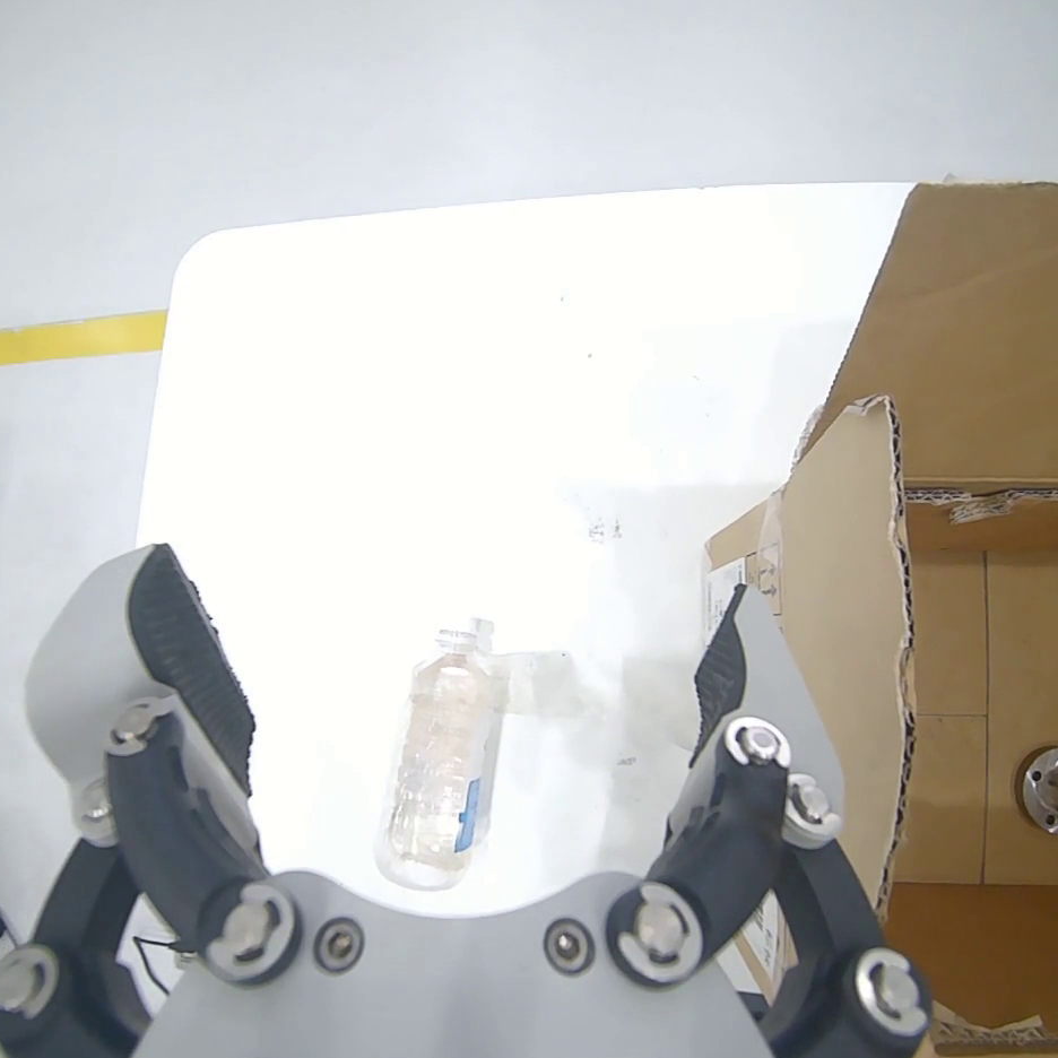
Along the camera's axes, how far is it from the brown cardboard box near (1049, 508) to the bottle near (436, 789) in each of left/right, up/down and forward/back? (in m) Answer: 0.291 left, then 0.198 down, then 0.178 forward
Based on the photo, is the bottle near (436, 789) narrow enough to grip with fingers that open to 0.04 m? Yes or no? Answer: No.
